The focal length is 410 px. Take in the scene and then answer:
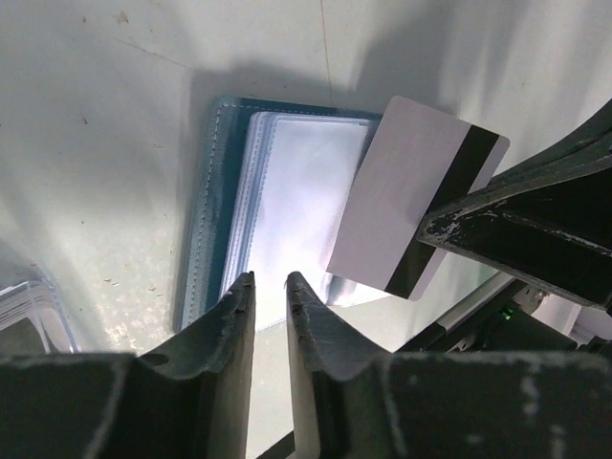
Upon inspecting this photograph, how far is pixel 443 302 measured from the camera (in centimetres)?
33.5

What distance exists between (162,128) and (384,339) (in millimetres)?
227

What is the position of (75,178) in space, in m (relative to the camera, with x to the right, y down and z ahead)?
(-0.070, -0.015, 0.119)

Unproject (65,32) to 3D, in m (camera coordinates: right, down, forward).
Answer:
(-0.063, -0.051, 0.102)

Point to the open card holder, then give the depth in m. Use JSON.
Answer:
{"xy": [201, 201], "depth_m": 0.148}

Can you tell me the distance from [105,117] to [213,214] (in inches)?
1.90

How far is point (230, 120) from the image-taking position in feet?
0.45

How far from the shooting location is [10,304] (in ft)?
0.40

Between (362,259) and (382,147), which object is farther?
(362,259)

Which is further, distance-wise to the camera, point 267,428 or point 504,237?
point 267,428

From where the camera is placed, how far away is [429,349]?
0.34m

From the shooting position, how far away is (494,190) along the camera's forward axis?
179 mm

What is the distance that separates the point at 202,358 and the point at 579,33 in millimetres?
322

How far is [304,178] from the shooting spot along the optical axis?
16.2 centimetres

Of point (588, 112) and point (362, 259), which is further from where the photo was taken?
point (588, 112)

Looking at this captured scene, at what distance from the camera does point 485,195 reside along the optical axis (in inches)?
7.09

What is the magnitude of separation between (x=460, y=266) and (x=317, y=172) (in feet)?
0.66

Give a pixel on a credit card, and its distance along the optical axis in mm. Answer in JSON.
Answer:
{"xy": [414, 196], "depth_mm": 187}

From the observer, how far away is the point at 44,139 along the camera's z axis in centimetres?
10.9
